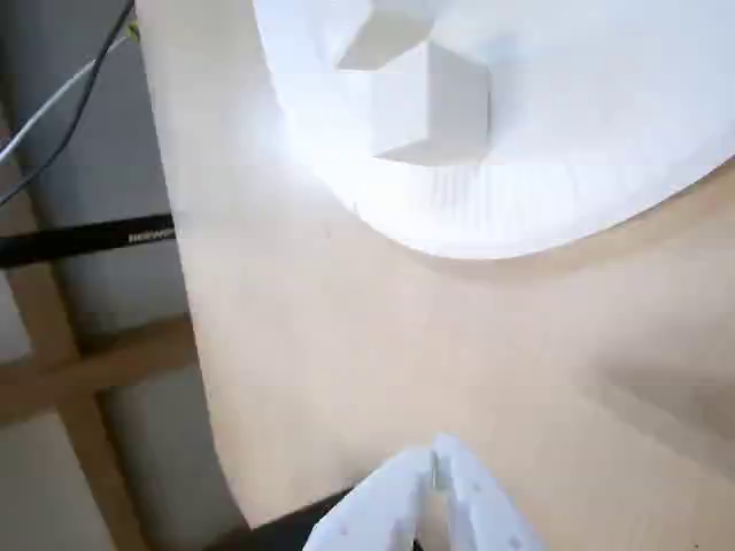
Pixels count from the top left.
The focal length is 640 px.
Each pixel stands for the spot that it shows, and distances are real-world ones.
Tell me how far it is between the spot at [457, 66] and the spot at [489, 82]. 1.2 centimetres
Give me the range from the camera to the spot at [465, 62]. 15.5 centimetres
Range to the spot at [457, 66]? 15.4 centimetres
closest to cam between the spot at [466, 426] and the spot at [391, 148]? The spot at [391, 148]
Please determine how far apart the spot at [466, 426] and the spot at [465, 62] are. 12.1 centimetres
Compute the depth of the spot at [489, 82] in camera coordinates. 16.2 centimetres
